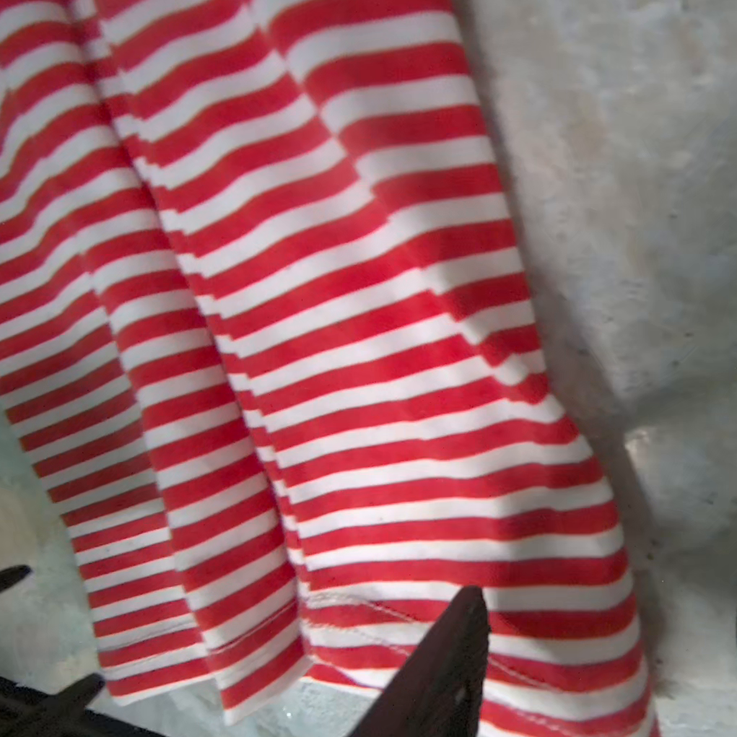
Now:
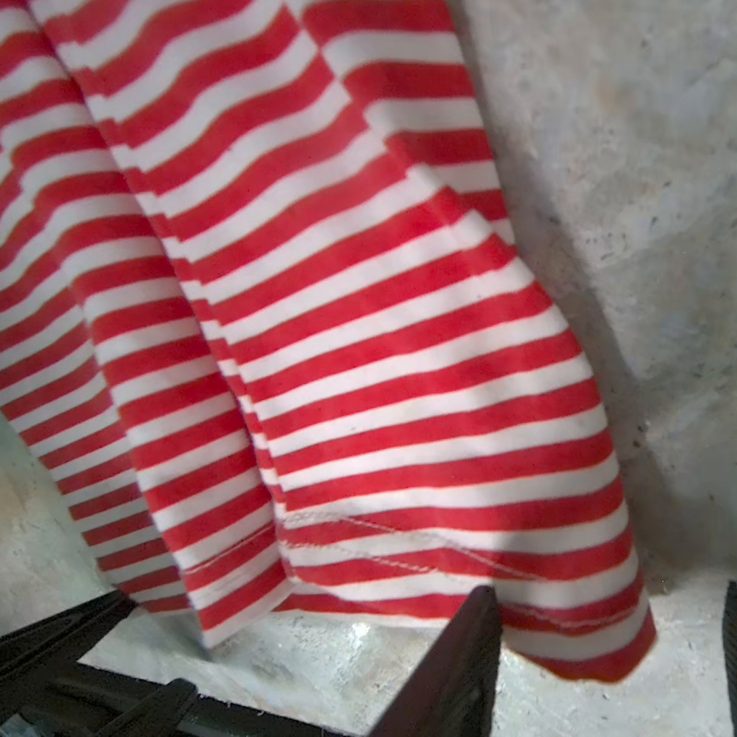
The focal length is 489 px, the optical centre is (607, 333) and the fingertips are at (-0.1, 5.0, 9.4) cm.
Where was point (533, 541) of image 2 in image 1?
[548, 649]
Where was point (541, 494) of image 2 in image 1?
[560, 604]
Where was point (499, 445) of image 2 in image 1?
[522, 552]
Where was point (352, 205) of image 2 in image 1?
[398, 326]
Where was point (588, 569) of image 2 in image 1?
[600, 682]
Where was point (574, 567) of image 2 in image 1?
[587, 679]
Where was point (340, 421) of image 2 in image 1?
[369, 510]
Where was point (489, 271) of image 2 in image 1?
[522, 401]
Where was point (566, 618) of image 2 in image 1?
[577, 730]
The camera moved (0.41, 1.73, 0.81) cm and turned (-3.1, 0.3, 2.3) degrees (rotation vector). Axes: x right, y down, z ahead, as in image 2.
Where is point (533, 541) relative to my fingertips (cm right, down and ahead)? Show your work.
In image 1: (548, 649)
Lens distortion: small, but non-square pixels can throw off triangulation
Depth by eye ≈ 9.3 cm
Right of the camera ≈ -1.4 cm
Down from the camera ≈ 3.7 cm
From the fingertips = (right, down, depth) − fingertips = (-1.4, 3.7, 9.3) − (-0.1, 5.0, 9.4) = (-1.3, -1.3, -0.1) cm
If I closed now, would that point be between the fingertips? maybe
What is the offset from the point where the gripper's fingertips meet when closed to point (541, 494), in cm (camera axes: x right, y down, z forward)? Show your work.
In image 1: (560, 604)
Lens distortion: small, but non-square pixels can throw off triangulation
Depth by eye ≈ 9.1 cm
Right of the camera ≈ -1.2 cm
Down from the camera ≈ 2.8 cm
From the fingertips = (right, down, depth) − fingertips = (-1.2, 2.8, 9.1) − (-0.1, 5.0, 9.4) = (-1.1, -2.2, -0.3) cm
If I closed now, would that point be between the fingertips? no
